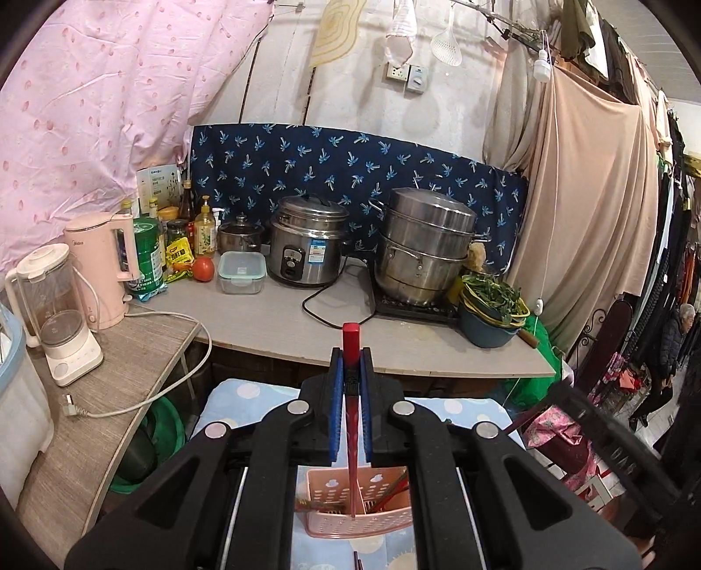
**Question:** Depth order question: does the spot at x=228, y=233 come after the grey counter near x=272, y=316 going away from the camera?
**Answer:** yes

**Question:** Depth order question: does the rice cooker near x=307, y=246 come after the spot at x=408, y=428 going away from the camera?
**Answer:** yes

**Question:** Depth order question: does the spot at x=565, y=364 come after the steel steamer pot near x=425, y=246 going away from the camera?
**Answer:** yes

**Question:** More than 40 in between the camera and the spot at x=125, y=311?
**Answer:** no

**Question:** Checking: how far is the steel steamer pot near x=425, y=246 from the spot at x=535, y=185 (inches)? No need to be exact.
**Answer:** 26 in

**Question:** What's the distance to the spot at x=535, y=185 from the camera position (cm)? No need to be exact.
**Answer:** 87 cm

